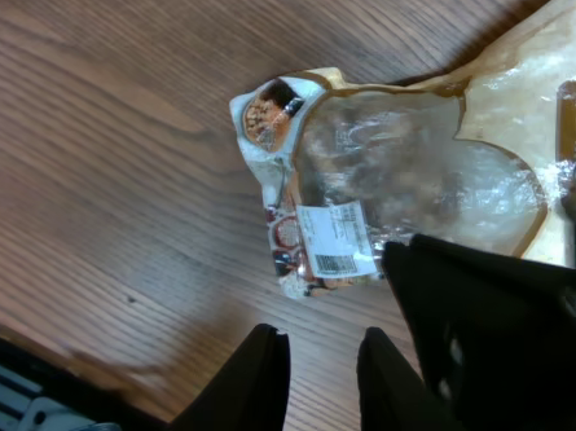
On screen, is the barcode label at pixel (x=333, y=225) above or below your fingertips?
above
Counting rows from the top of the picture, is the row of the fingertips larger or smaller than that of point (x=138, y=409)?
smaller
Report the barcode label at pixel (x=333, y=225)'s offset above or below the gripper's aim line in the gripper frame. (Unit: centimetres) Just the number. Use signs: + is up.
-4.5
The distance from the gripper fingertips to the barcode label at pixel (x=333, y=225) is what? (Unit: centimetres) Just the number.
14.2
